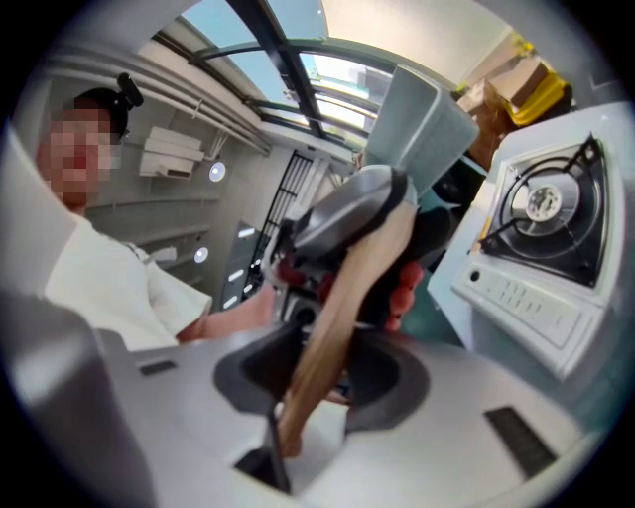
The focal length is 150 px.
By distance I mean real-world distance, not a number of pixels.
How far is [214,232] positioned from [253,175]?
3.179m

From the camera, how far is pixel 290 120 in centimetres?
321.9

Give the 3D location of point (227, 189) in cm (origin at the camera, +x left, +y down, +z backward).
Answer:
(390.6, -257.2, -545.0)

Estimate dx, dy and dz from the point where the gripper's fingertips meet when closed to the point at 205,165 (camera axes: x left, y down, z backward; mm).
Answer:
(3955, -2989, -3901)

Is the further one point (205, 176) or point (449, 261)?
point (205, 176)

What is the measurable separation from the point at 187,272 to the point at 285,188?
574.7cm

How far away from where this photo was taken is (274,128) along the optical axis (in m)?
3.465

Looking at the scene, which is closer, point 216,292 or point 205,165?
point 205,165

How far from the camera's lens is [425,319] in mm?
1102

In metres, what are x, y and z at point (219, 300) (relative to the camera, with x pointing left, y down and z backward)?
(5.353, 2.658, -6.854)

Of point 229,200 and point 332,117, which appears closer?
point 332,117

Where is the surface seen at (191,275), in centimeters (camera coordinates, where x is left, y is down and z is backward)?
(610.2, 119.8, -577.0)

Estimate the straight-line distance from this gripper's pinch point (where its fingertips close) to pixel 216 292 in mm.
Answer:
8833

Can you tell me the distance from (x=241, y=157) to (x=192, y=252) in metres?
4.602

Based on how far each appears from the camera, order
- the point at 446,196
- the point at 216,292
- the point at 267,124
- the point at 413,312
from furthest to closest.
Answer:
the point at 216,292 > the point at 267,124 > the point at 413,312 > the point at 446,196

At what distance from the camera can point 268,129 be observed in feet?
11.482

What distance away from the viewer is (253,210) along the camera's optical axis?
5.518 m

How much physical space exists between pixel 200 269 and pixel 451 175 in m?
8.851

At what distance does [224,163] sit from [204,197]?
1524 millimetres

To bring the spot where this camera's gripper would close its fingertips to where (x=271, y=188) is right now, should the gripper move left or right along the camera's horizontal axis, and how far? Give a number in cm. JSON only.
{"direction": "left", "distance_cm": 183.2}

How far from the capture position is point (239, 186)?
17.563 feet

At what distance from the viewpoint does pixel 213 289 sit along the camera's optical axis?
673.5 cm

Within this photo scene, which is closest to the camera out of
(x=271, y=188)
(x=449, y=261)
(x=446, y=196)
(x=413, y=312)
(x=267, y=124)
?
(x=449, y=261)

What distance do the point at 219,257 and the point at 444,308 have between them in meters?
7.762

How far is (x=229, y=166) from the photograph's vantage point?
495.0 centimetres

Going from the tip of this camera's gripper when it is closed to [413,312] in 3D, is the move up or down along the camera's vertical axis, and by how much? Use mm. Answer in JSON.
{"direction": "down", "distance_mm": 545}

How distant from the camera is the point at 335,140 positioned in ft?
10.535
